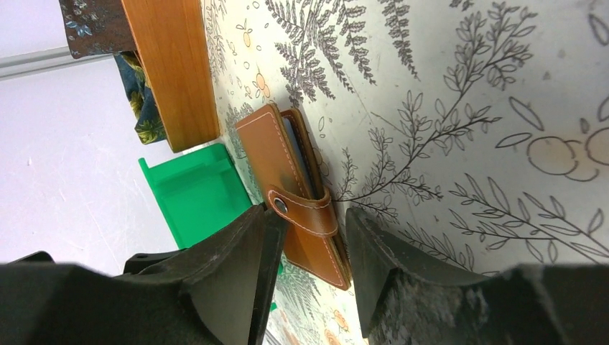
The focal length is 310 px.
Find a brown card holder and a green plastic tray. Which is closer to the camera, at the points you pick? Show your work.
Brown card holder: pixel (294, 192), depth ≈ 16.1 cm
Green plastic tray: pixel (195, 185), depth ≈ 29.6 cm
Comparison: 16.1 < 29.6
Closer: brown card holder
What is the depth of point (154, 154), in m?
0.69
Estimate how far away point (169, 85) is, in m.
0.25
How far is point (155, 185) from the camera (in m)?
0.28
